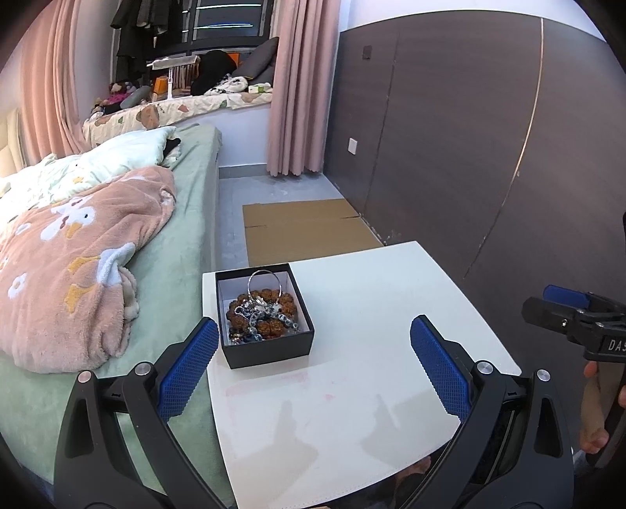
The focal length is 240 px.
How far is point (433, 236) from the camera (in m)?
0.899
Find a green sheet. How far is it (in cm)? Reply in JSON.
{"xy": [168, 269], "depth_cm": 38.2}
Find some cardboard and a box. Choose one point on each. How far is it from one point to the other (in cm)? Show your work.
Cardboard: at (292, 230), depth: about 128.6 cm
Box: at (231, 283), depth: about 32.7 cm
Difference in the image plane: about 15.6 cm
Depth difference = 128.6 - 32.7 = 95.9 cm
Total distance = sqrt(difference in the image plane^2 + depth difference^2) = sqrt(15.6^2 + 95.9^2) = 97.2 cm
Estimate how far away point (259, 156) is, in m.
1.730
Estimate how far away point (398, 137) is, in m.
1.002
